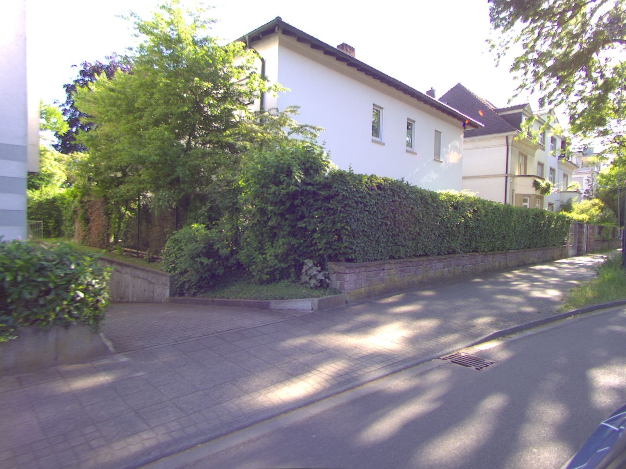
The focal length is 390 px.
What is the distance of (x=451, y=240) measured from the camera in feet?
32.7

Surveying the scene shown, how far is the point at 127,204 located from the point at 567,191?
40006mm

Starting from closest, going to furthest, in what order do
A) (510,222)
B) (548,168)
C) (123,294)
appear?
(123,294) < (510,222) < (548,168)

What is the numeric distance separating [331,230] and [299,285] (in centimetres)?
114

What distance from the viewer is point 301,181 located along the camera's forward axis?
712 centimetres

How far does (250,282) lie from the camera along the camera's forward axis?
7954 millimetres

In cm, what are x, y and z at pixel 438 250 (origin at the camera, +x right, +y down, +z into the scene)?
(301, 37, 949)

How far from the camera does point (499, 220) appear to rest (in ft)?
39.4

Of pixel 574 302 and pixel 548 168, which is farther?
pixel 548 168

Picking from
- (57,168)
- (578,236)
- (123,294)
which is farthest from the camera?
(57,168)

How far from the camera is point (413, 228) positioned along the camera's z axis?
8351 millimetres

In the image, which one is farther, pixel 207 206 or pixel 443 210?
pixel 207 206

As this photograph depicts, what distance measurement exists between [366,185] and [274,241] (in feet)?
7.30

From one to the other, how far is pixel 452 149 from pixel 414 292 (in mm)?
15110

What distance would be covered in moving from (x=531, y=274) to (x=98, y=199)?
53.0 feet

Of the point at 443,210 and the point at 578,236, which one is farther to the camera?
the point at 578,236

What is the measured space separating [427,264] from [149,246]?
9.46 metres

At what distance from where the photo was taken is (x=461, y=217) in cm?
998

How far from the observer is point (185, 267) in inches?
336

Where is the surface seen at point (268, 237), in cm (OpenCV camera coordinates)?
(-93, 5, 814)

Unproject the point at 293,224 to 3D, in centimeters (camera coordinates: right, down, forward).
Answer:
(-40, -21, 787)

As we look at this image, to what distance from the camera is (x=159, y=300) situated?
957cm

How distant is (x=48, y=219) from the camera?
21.1 m
